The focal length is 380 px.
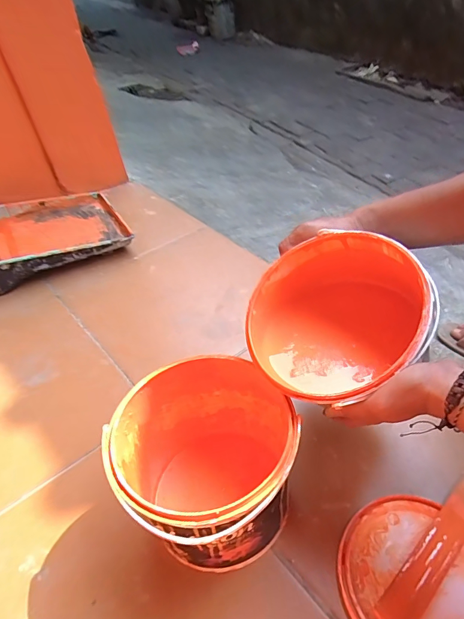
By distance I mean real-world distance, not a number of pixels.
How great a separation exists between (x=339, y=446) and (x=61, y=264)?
27.38 inches

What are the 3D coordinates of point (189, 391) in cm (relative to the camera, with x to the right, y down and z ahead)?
(-4.9, 10.3, 46.6)

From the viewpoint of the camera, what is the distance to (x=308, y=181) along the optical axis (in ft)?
4.99

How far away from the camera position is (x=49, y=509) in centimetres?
50.6

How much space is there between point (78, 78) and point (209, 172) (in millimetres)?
479

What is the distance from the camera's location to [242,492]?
1.555 feet

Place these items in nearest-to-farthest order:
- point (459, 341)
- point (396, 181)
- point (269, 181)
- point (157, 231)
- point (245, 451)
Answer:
point (245, 451), point (459, 341), point (157, 231), point (269, 181), point (396, 181)

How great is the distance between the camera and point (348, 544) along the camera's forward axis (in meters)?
0.42

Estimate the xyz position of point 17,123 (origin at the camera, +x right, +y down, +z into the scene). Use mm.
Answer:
(-564, -491, 1135)

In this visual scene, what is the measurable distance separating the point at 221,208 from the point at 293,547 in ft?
3.02

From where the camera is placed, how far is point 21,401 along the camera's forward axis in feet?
2.17

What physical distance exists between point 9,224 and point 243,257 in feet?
1.96

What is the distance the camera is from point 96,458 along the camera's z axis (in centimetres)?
54.4

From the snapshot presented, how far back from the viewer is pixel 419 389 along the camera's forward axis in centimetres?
29.7

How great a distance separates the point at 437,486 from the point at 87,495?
467mm

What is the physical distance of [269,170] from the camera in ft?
5.09

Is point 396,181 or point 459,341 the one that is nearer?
point 459,341

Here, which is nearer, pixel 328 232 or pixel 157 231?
pixel 328 232

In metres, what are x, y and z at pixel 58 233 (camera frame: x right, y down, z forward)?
(-0.407, -0.174, 0.980)

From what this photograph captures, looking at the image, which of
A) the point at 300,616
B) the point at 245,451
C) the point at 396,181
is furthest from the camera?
the point at 396,181

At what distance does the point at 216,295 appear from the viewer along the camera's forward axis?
0.80 metres

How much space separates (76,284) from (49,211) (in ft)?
0.99

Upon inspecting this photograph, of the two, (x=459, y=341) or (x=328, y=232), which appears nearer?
(x=328, y=232)
